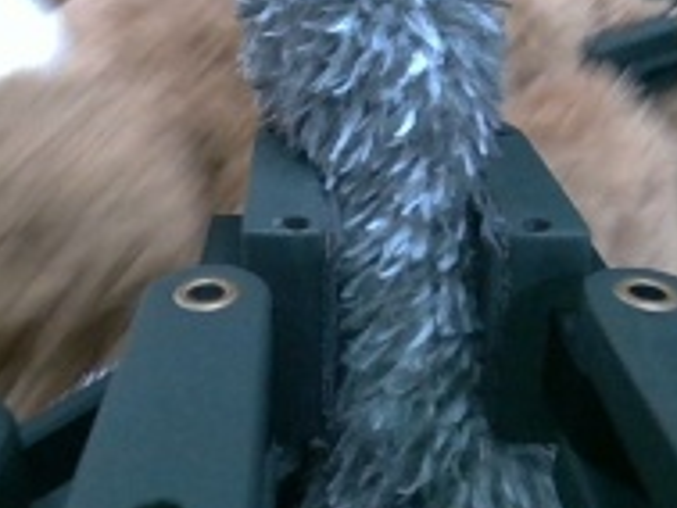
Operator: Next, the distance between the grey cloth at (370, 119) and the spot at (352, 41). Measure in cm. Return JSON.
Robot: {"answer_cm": 1.0}
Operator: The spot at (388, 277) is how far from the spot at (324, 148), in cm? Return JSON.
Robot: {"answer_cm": 1.8}
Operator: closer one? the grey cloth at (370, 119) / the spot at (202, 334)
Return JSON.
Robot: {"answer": "spot at (202, 334)"}
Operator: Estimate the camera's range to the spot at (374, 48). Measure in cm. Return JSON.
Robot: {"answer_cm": 9.2}
